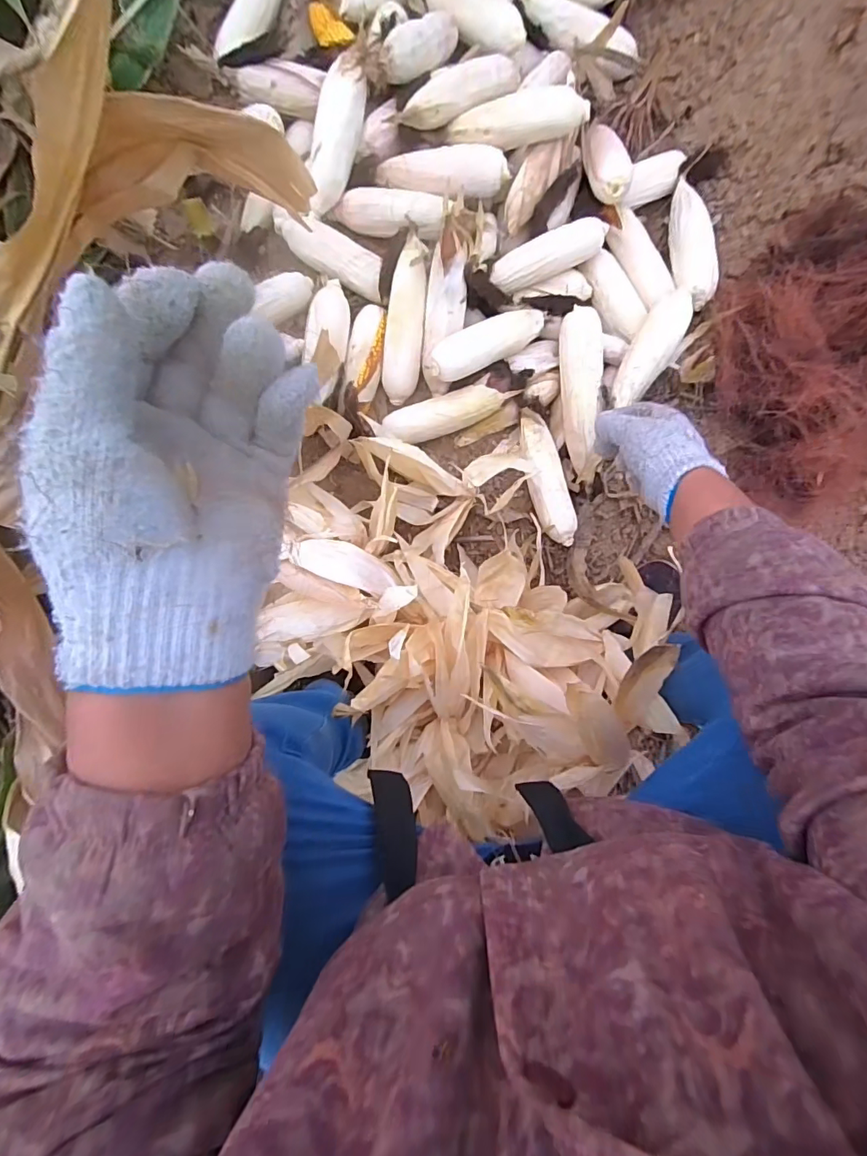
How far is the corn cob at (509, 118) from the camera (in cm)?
69.1
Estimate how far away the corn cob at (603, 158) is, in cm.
71.3
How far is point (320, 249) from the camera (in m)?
0.692
